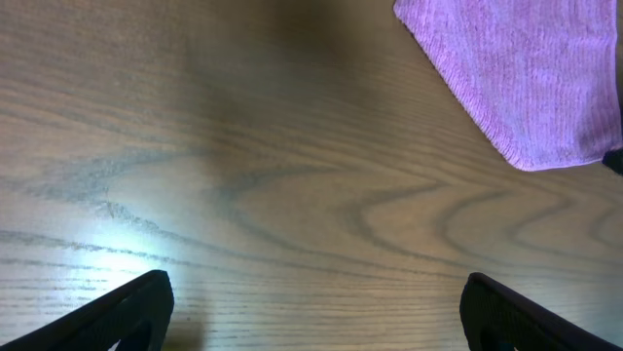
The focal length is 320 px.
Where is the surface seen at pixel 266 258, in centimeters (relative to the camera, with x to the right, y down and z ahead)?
(-3.8, 6.6, 25.4)

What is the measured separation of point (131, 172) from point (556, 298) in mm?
468

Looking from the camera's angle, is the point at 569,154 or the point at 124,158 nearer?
the point at 124,158

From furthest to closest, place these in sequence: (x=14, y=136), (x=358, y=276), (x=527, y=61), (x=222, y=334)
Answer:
(x=527, y=61) → (x=358, y=276) → (x=222, y=334) → (x=14, y=136)

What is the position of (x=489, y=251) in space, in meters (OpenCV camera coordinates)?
(0.185, 0.079, 0.332)

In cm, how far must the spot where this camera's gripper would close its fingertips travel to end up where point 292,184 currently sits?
16.4

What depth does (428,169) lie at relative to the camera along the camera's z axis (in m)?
0.299

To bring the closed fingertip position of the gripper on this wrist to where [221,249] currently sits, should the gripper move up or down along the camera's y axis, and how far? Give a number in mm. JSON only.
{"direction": "down", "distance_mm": 22}

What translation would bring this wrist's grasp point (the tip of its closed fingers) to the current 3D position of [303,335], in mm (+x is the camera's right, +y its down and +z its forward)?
(-8, 102, 174)

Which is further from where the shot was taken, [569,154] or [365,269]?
[569,154]

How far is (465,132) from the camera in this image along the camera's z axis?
0.311m

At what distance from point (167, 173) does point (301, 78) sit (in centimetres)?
12.4

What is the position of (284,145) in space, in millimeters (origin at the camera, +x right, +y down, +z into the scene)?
(-23, -24, 252)

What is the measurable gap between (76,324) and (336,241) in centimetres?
22.3

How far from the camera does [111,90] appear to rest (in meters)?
0.211

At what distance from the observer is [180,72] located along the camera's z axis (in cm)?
22.4

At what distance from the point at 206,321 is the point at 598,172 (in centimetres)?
46.6

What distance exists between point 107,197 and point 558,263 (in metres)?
0.466

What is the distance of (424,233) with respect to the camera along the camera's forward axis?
303mm

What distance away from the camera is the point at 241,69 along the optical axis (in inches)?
9.34

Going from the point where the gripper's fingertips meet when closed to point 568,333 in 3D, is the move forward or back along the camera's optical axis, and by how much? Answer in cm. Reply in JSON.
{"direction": "back", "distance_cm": 3.5}

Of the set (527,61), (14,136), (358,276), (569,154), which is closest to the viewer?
(14,136)

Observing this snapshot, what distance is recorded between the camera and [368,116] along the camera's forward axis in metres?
0.274

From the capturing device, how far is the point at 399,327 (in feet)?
0.988

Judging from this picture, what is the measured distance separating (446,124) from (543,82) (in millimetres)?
135

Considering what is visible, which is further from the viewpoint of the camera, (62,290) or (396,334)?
(396,334)

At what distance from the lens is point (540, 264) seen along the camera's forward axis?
360mm
